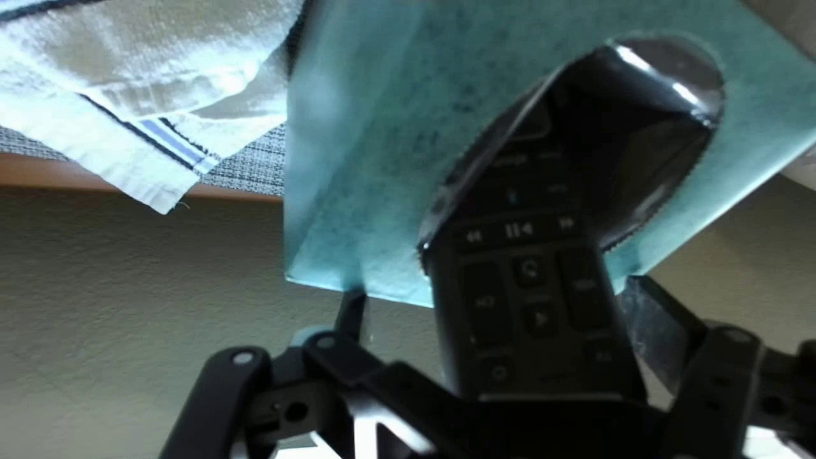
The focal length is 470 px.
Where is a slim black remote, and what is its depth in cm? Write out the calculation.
Position in the image: (533, 342)
Opposite edges: (436, 312), (600, 258)
Apparent size = √((600 - 436)² + (312 - 258)²) = 173 px
True size ≈ 4.2 cm
Distance from the camera = focal length × true size / apparent size = 470 × 4.2 / 173 = 11.4 cm
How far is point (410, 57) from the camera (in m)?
0.087
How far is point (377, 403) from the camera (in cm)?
8.8
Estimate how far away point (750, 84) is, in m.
0.098
